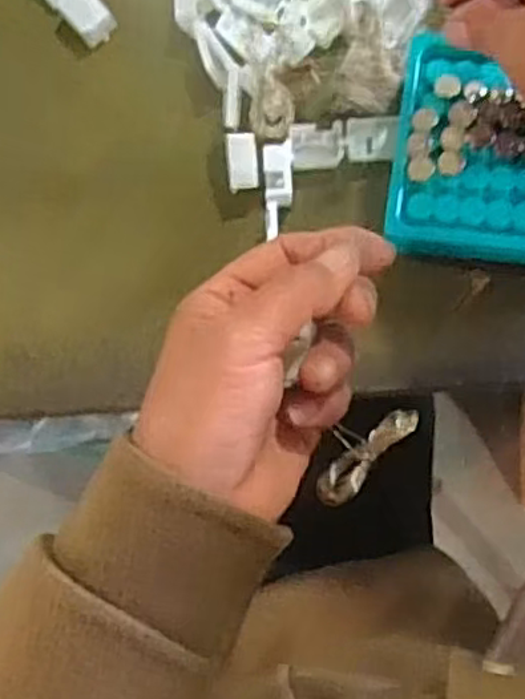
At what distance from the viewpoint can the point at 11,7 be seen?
433mm

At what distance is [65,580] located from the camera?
0.885 feet

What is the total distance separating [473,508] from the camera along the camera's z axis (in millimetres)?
1010

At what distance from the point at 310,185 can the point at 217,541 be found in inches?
7.46

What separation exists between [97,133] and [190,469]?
21.5cm

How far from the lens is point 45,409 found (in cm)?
39.5

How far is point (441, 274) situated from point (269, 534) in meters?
0.16

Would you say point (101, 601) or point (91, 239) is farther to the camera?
point (91, 239)

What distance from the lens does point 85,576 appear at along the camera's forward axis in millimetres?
270

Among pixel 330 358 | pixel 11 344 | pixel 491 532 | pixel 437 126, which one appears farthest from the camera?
pixel 491 532

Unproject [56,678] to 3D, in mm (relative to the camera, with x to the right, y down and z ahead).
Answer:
(-67, 107, 263)

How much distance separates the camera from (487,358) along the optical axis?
374mm

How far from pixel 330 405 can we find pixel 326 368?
1.9 centimetres

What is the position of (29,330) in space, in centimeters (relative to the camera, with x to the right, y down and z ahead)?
(-11.4, -0.9, 40.6)

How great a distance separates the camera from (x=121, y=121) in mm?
415

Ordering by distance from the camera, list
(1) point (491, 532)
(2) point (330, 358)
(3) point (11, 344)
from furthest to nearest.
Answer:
1. (1) point (491, 532)
2. (3) point (11, 344)
3. (2) point (330, 358)

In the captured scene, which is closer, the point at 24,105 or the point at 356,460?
the point at 356,460

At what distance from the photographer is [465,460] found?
1.02 meters

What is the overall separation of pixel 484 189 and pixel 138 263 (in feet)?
0.54

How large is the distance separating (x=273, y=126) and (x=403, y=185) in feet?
0.22

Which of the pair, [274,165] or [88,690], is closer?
[88,690]

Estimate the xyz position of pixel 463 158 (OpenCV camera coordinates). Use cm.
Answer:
(8.8, -8.3, 36.2)

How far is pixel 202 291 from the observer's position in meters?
0.31
